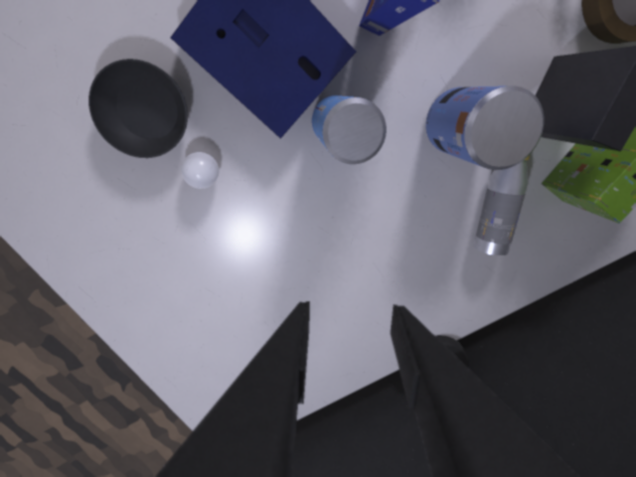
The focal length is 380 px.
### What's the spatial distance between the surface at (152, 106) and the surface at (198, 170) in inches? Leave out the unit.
3.4

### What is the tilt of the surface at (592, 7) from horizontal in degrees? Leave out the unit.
90

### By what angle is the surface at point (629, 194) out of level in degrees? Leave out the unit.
0

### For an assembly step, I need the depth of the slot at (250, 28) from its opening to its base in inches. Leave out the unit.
0.2

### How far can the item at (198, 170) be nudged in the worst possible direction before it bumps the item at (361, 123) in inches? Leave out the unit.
4.4

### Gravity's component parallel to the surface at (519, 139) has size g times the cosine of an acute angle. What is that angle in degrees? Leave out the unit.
90

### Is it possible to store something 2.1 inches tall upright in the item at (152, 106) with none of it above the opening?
nope

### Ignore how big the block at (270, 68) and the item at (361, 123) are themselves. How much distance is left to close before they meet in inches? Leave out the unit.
0.3

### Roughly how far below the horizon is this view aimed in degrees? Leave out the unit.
68

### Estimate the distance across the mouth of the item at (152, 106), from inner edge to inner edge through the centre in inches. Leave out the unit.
3.6

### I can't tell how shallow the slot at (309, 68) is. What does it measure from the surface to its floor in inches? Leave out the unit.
0.7

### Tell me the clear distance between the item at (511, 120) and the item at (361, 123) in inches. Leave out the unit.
3.1

